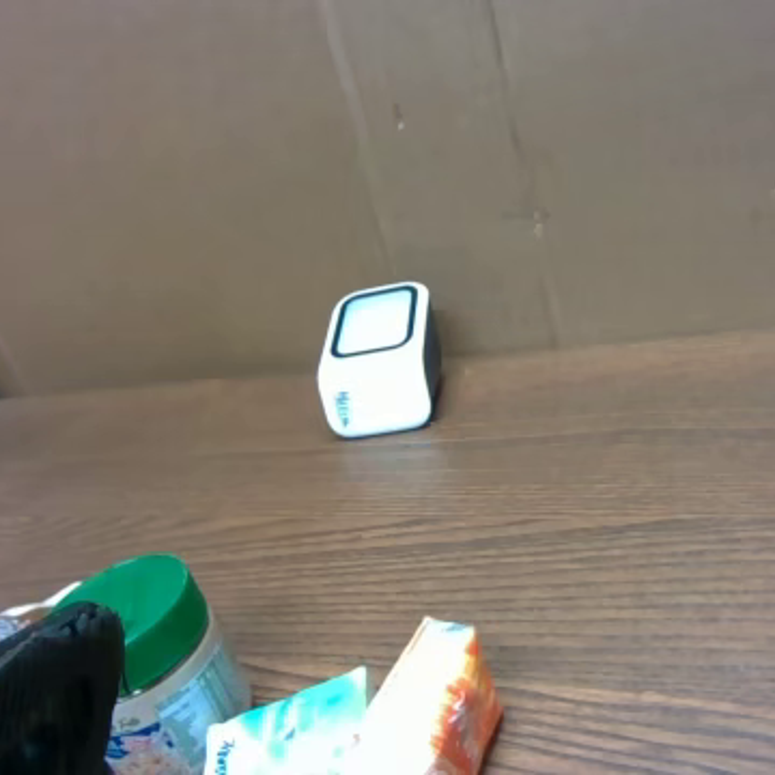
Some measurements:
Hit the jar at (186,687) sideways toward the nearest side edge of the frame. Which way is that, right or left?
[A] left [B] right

[A]

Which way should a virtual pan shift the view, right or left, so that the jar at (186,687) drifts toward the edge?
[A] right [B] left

[A]

